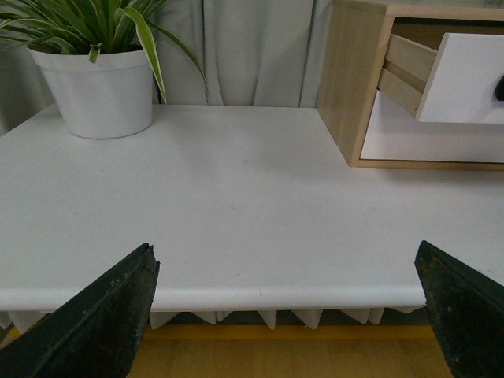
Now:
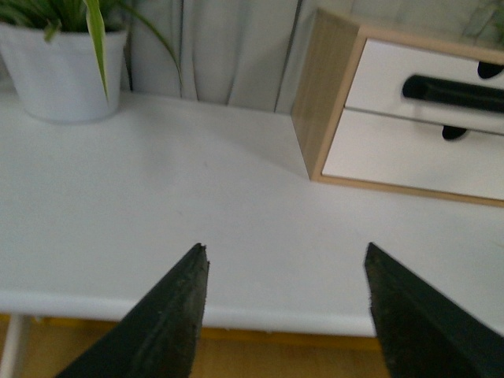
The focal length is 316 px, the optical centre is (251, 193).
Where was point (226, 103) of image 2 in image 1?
[251, 104]
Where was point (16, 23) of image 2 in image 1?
[61, 50]
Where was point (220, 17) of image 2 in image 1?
[240, 21]
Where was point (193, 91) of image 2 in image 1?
[219, 97]
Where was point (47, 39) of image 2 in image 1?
[92, 61]
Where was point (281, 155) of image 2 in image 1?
[315, 146]
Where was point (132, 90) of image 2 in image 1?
[162, 103]
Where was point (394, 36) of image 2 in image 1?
[424, 11]
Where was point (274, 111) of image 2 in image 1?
[299, 106]
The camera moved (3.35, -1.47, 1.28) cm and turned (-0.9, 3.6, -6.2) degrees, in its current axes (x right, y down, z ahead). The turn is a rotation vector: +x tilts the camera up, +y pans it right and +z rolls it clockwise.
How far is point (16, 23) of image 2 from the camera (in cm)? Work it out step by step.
In image 1: (61, 50)
Lens distortion: small
Corrected for the turn = (61, 50) rotated by (0.9, -3.6, 6.2) degrees = (49, 16)
Disparity in x = 49 − 16 = 33 px
Pixels from centre = 49 − 251 = -202 px
Depth = (focal length × move right − pixels from centre × move ahead) / disparity = (316 × 3.35 − (-202) × 1.28) / 33 = (1058.6 − (-258.56)) / 33 = 1317.16 / 33 = 39.9 cm
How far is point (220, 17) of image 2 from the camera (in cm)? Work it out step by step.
In image 1: (240, 21)
Lens distortion: small
Corrected for the turn = (240, 21) rotated by (0.9, -3.6, 6.2) degrees = (239, 13)
Disparity in x = 239 − 220 = 19 px
Pixels from centre = 239 − 251 = -12 px
Depth = (focal length × move right − pixels from centre × move ahead) / disparity = (316 × 3.35 − (-12) × 1.28) / 19 = (1058.6 − (-15.36)) / 19 = 1073.96 / 19 = 56.5 cm
